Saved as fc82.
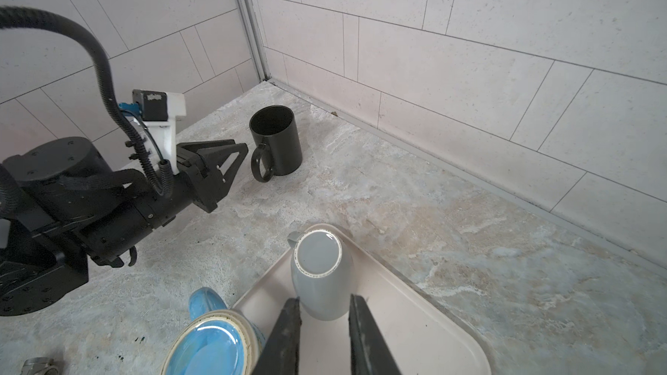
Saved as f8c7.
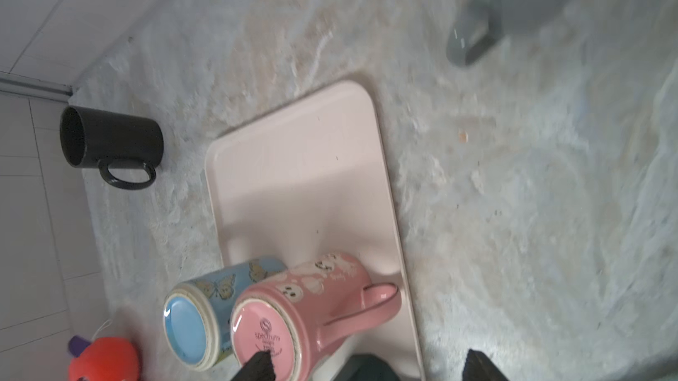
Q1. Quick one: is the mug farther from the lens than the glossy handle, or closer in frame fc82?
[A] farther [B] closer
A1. [B]

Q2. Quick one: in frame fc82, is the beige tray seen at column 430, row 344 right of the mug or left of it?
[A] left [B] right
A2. [B]

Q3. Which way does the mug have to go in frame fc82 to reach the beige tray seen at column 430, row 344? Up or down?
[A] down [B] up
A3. [A]

